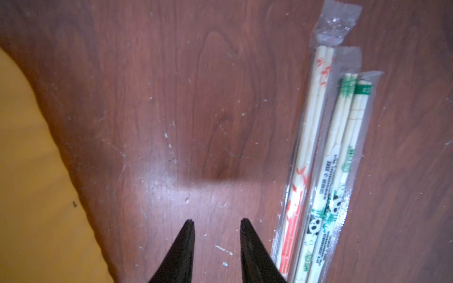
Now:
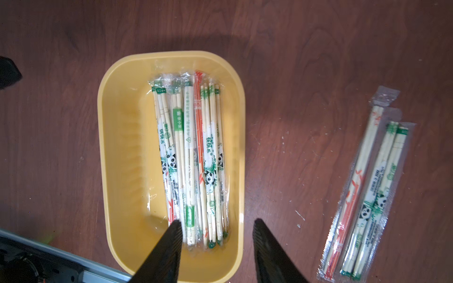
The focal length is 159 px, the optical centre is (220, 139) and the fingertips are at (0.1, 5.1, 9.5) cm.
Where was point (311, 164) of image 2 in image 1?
[227, 172]
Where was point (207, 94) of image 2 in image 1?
out of view
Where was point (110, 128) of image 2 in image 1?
out of view
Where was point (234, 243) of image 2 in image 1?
out of view
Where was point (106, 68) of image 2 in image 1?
out of view
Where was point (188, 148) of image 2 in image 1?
out of view
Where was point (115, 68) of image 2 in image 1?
out of view
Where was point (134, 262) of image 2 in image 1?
out of view
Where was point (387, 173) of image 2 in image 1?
[342, 163]
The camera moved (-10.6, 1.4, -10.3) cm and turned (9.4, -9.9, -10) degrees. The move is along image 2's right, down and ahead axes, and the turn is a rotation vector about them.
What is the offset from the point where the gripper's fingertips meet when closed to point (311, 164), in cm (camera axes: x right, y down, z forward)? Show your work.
Same point in image 1: (227, 172)
Lens distortion: small
Without the rotation = (227, 172) rotated by (-9.4, 9.9, 10) degrees = (247, 205)
Parallax in x = 247 − 311 = -64 px
Pixels from centre = 247 − 220 = 27 px
Depth = (focal length × move right − pixels from centre × move ahead) ÷ parallax = (159 × (-10.6) − 27 × (-10.3)) ÷ (-64) = (-1685.4 − (-278.1)) ÷ (-64) = -1407.3 ÷ (-64) = 22.0 cm
Right of the camera ≈ 12.6 cm
Down from the camera ≈ 3.2 cm
Offset = (right, down, depth) − fingertips = (12.6, 3.2, 22.0) − (0.1, 5.1, 9.5) = (12.5, -1.9, 12.5) cm
Is that point where the fingertips would close? no
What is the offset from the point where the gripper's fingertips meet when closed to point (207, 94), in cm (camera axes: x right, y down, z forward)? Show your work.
Same point in image 1: out of view, so can't triangulate
Depth by eye ≈ 20.9 cm
Right of the camera ≈ -1.7 cm
Down from the camera ≈ -5.5 cm
Offset = (right, down, depth) − fingertips = (-1.7, -5.5, 20.9) − (0.1, 5.1, 9.5) = (-1.8, -10.6, 11.4) cm
Is that point where the fingertips would close? no
